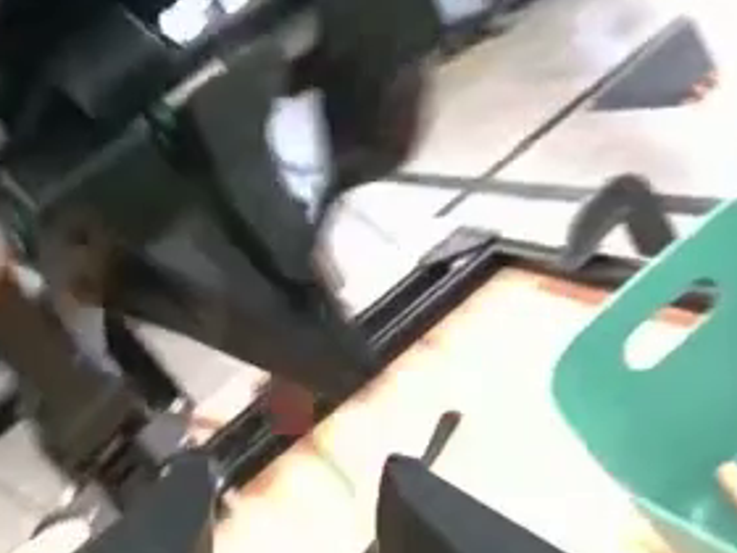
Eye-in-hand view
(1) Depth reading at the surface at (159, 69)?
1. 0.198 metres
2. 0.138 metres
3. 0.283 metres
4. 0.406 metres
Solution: 1
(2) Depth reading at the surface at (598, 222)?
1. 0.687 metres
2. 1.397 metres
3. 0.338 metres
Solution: 1
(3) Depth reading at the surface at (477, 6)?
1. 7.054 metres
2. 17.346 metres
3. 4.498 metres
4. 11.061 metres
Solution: 3
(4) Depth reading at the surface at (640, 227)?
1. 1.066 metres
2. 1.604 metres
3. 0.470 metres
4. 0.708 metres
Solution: 4
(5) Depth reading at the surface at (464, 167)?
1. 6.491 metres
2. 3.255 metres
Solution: 2
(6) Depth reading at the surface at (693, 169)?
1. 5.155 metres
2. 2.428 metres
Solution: 2
